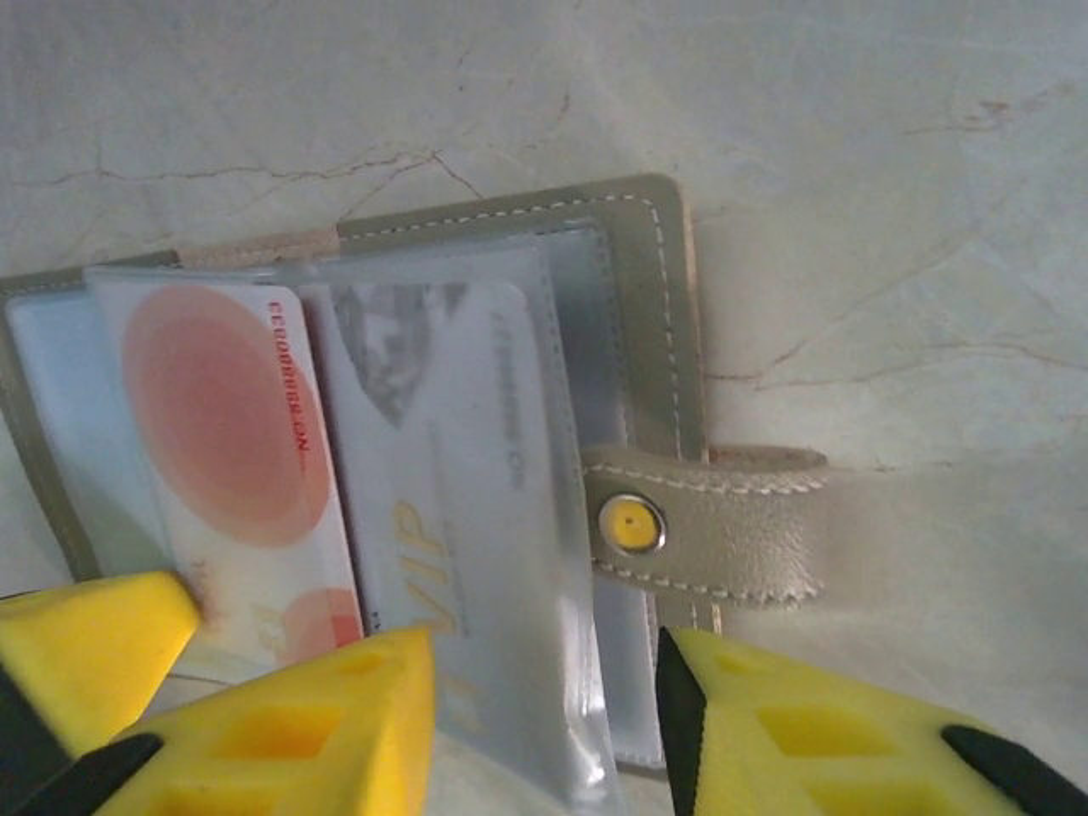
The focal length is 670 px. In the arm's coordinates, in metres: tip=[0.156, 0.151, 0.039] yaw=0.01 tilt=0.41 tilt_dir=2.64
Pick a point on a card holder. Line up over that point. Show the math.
Card holder: pixel (735, 519)
Where the gripper would land: (573, 617)
Offset right in the picture ≈ 0.023 m
Offset up in the picture ≈ 0.016 m
Picture right, in the arm's axes = (cos(yaw), sin(yaw)) = (cos(0.01), sin(0.01)) = (1.000, 0.010)
Picture up, in the arm's axes = (-sin(yaw), cos(yaw)) = (-0.010, 1.000)
Move = offset right × picture right + offset up × picture up = 0.023 × (1.000, 0.010) + 0.016 × (-0.010, 1.000) = (0.023, 0.016) m
New position = tip + move = (0.156, 0.151) + (0.023, 0.016) = (0.179, 0.167) m
Distance to move = √(0.023² + 0.016²) = 0.028 m
Lined up already (within 0.02 m)? 0.028 ≥ 0.02, so no
